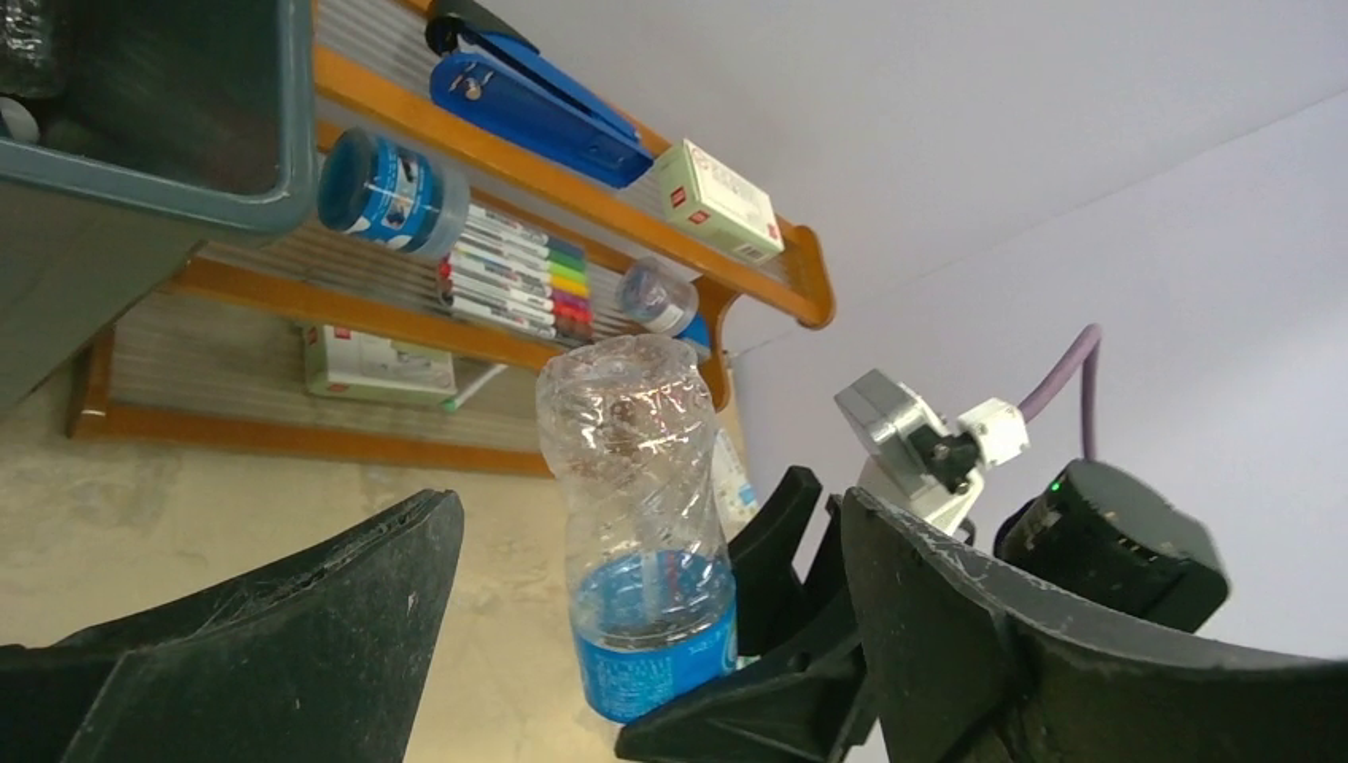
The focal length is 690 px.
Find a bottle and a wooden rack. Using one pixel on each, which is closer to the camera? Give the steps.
Bottle: at (625, 398), depth: about 21.8 cm
Wooden rack: at (315, 278), depth: about 42.6 cm
Comparison: 21.8 < 42.6
Closer to the camera: bottle
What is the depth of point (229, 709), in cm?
7.2
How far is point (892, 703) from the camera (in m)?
0.113
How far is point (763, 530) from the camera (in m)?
0.311
